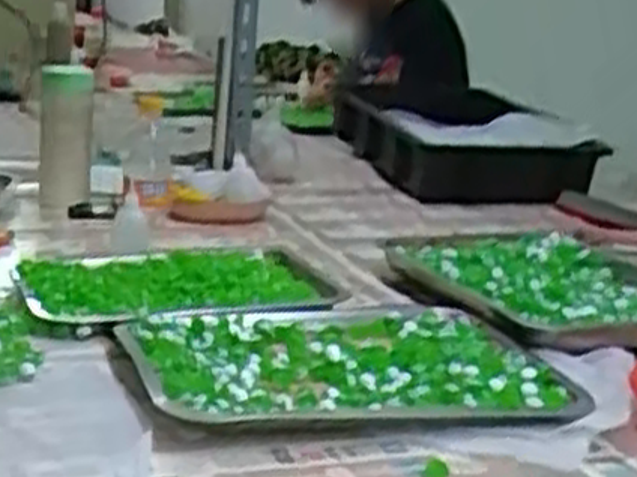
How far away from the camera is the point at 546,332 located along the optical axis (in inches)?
41.59

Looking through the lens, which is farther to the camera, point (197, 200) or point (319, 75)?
point (319, 75)

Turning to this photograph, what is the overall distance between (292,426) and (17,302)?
0.377m

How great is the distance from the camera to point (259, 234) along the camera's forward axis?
155.5 cm

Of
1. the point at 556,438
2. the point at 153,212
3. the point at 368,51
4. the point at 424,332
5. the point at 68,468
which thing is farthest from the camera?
the point at 368,51

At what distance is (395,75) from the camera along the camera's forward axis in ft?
8.455

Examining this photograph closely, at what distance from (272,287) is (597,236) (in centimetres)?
46.7

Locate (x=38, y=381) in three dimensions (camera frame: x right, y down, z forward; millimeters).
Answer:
(-234, 120, 944)

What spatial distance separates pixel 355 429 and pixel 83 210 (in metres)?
0.832

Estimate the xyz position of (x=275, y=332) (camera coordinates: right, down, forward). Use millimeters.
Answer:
(-40, 88, 1070)

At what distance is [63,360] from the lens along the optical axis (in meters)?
0.993

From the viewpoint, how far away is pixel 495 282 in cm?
112.8

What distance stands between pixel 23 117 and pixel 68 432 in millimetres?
1928

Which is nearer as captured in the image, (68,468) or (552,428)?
(68,468)

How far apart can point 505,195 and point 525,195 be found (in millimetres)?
29

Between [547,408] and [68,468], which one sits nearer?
[68,468]

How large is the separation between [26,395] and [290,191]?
94.2 centimetres

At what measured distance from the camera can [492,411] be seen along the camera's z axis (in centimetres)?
88.8

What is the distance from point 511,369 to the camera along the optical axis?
3.100 ft

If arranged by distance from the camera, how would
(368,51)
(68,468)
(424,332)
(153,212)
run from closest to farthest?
(68,468)
(424,332)
(153,212)
(368,51)

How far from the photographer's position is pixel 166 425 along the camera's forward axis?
0.842m

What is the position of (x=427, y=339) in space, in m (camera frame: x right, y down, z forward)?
(0.096, 0.090, 1.027)

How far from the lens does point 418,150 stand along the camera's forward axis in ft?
5.725
